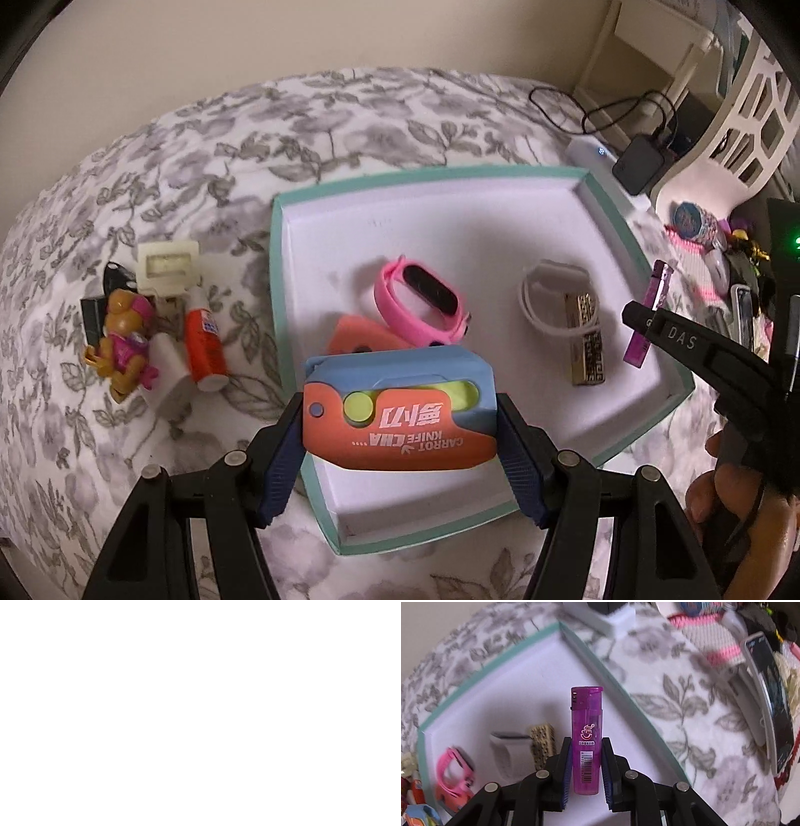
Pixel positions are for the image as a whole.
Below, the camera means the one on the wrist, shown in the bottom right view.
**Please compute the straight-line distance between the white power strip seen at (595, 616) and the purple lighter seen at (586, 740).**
From the white power strip seen at (595, 616) to the purple lighter seen at (586, 740) it is 16.1 cm.

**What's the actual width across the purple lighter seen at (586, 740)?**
The purple lighter seen at (586, 740) has a width of 1.9 cm.

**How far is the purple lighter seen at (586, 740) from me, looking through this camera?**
The camera sees the purple lighter seen at (586, 740) at a depth of 10.5 cm.

